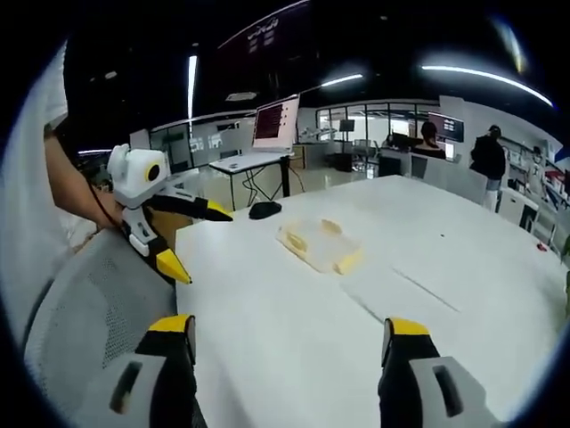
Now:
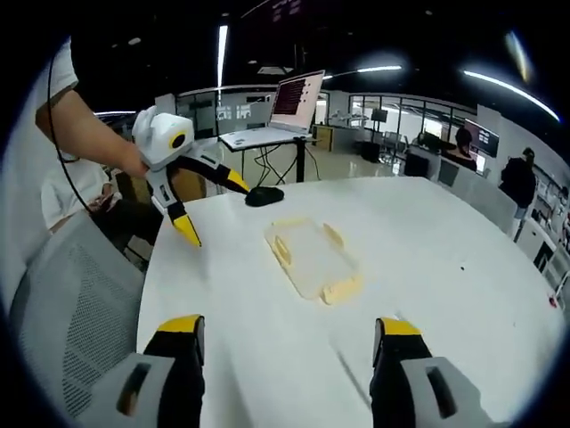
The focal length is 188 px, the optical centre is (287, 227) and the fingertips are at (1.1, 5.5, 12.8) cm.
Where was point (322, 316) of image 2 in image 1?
[338, 282]
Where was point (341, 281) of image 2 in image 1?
[348, 257]
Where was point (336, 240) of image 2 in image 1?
[335, 230]
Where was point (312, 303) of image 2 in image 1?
[328, 275]
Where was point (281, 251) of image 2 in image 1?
[296, 243]
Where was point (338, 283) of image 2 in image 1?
[346, 259]
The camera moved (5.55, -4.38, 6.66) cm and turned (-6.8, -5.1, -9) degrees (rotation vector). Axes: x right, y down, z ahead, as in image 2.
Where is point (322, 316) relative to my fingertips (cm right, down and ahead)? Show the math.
In image 1: (338, 282)
Lens distortion: too large to triangulate
Estimated depth ≈ 21.6 cm
Right of the camera ≈ 4.5 cm
Down from the camera ≈ 11.3 cm
From the fingertips = (right, down, depth) - fingertips = (4.5, 11.3, 21.6) - (1.1, 5.5, 12.8) = (3.4, 5.8, 8.8) cm
Between the fingers? no
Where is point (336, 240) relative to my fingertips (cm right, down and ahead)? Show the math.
In image 1: (335, 230)
Lens distortion: small
Corrected for the turn = (335, 230) rotated by (6.8, 5.1, 9) degrees = (354, 217)
Disparity in y = 217 - 240 = -23 px
Pixels from centre = 217 - 227 = -10 px
Depth = (focal length × move down - pixels from centre × move ahead) / disparity = (188 × (-4.38) - (-10) × 6.66) / (-23) = (-823.44 - (-66.6)) / (-23) = -756.84 / (-23) = 32.9 cm
Right of the camera ≈ 8.8 cm
Down from the camera ≈ 2.3 cm
From the fingertips = (right, down, depth) - fingertips = (8.8, 2.3, 32.9) - (1.1, 5.5, 12.8) = (7.7, -3.2, 20.1) cm
Between the fingers? no
